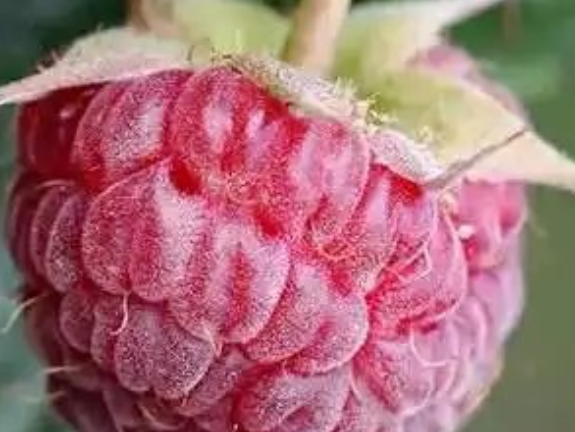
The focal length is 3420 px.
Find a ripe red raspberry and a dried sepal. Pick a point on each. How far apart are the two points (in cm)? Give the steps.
Ripe red raspberry: at (256, 297), depth ≈ 12.5 cm
Dried sepal: at (487, 138), depth ≈ 12.7 cm
Difference across the image ≈ 1.0 cm
Depth difference = 12.7 - 12.5 = 0.2 cm
Straight-line distance = sqrt(difference across the image^2 + depth difference^2) = sqrt(1.0^2 + 0.2^2) = 1.0 cm
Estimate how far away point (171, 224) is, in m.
0.125
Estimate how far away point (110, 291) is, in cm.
12.6
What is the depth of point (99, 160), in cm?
12.6
